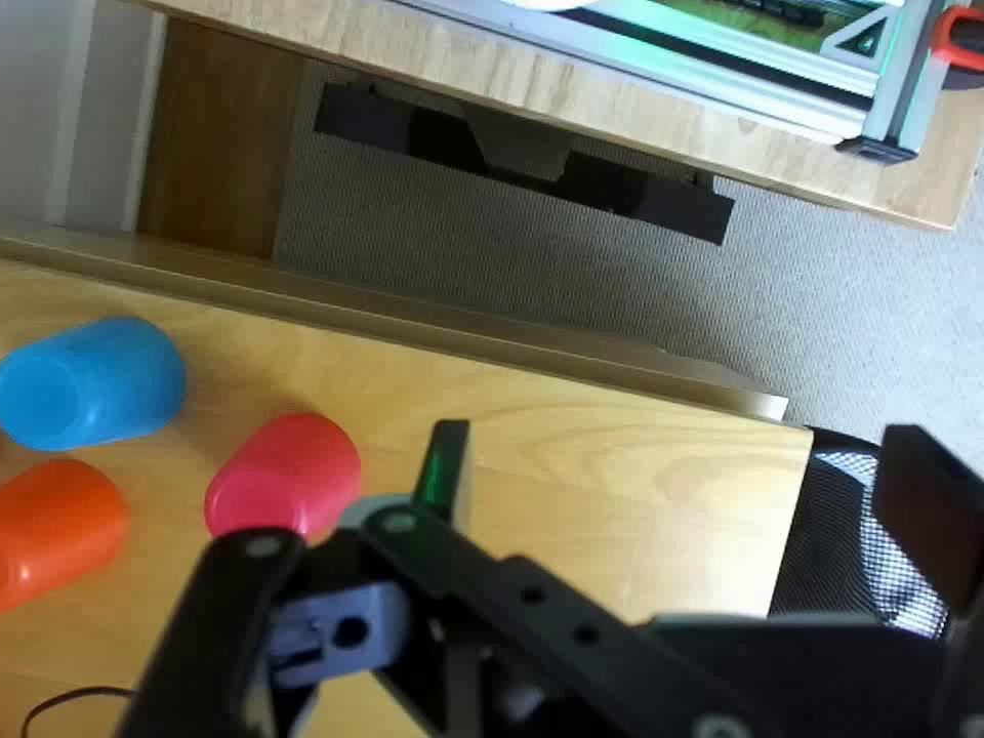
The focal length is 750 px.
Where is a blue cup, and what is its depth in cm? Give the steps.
Pixel: (85, 391)
Endpoints: (73, 329), (101, 443)
Apparent size = sqrt((101 - 73)**2 + (443 - 329)**2) = 117 px
Actual size ~ 6.6 cm
Depth = focal length * actual size / apparent size = 750 * 6.6 / 117 = 42.3 cm
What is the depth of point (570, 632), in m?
0.084
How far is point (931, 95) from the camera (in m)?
0.438
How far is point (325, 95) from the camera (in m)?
1.080
